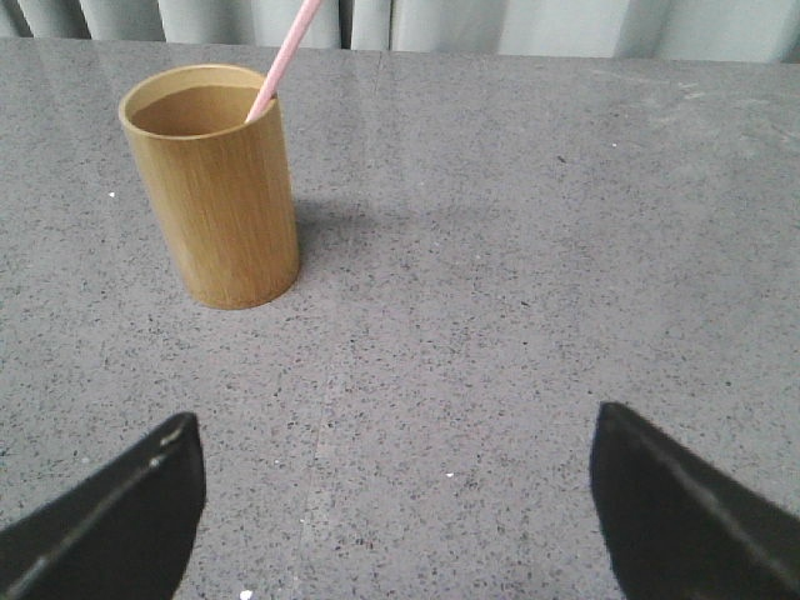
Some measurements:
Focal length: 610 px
Relative to where the jaws point in the wrist view, the bamboo holder seen at (213, 169) is 1.6 centimeters up.
The bamboo holder seen at (213, 169) lies ahead of the gripper tips, along the gripper axis, by 21.8 centimeters.
From the hand's current position, the bamboo holder seen at (213, 169) is to the left.
